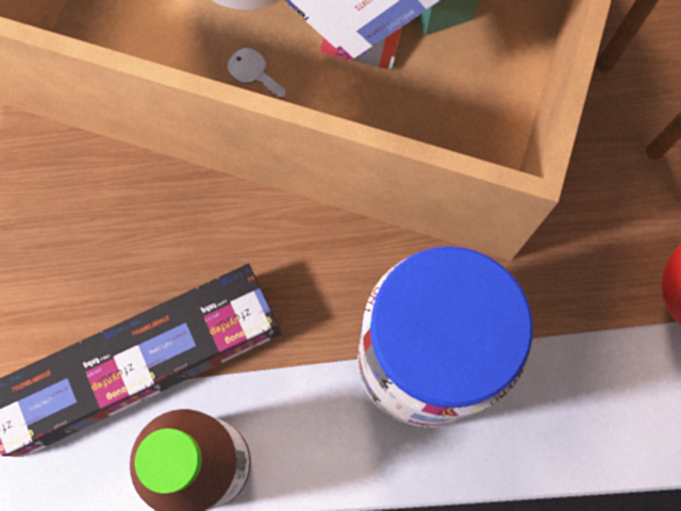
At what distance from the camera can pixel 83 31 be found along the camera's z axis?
0.581m

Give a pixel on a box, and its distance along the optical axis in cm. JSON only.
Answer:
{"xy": [132, 361], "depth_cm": 48.4}

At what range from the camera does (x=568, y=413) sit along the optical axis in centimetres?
51.1

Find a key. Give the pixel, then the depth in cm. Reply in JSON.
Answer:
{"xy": [252, 70], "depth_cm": 57.0}

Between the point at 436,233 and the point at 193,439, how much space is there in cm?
22.5

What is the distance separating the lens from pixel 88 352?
19.09 inches

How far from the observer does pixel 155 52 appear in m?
0.577

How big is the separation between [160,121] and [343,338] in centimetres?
18.4

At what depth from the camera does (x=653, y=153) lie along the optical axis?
552 mm

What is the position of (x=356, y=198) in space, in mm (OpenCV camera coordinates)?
(11, -38, 518)

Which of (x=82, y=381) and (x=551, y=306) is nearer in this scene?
(x=82, y=381)

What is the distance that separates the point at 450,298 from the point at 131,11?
1.152 ft

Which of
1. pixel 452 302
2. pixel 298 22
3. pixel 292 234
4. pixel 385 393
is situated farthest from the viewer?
pixel 298 22

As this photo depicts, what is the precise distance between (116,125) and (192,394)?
0.619 feet

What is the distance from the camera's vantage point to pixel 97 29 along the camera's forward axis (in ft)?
1.909

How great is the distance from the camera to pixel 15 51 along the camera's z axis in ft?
1.525

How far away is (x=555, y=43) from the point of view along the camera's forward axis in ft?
1.890

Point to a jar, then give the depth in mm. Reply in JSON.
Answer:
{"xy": [444, 336], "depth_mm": 389}

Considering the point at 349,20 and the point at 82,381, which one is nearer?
the point at 349,20

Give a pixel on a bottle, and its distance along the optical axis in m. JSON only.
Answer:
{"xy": [188, 462], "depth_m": 0.380}

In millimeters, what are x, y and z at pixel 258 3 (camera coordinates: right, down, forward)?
(-61, -187, 581)
